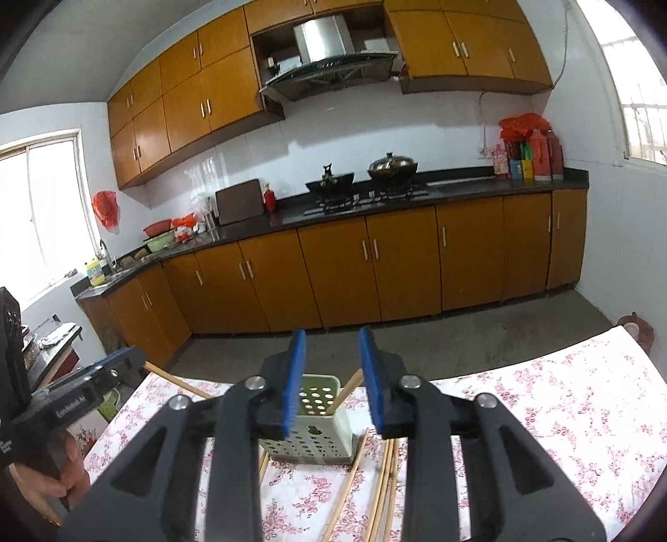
Prompt: Work out how far point column 552, row 264 is from the camera's viewpoint. I need it in metres. Digits only.
Response: 1.18

Prompt: What is the true 3D distance from the caddy at pixel column 317, row 430 to point column 354, row 123 in metres? Digits only.
Response: 1.81

Prompt: I'd like the distance from the camera to the caddy at pixel column 317, row 430. I need it in metres. Digits only.
Response: 0.24

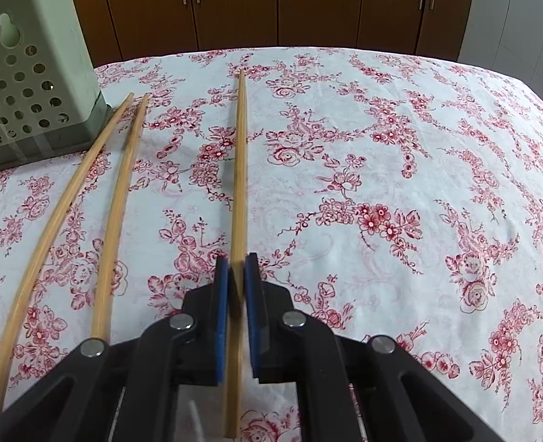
Prompt: Work out how far the table at pixel column 425, row 151 is from the camera's viewpoint. I need it in metres. Digits only.
Response: 0.19

Prompt: What is the true 3D distance from the table at pixel column 425, row 151 to point column 376, row 27 in metres? Digits only.
Response: 1.36

Prompt: I'd like the distance from the camera to the pale green perforated plastic holder at pixel column 17, row 76. I need it in metres. Digits only.
Response: 0.11

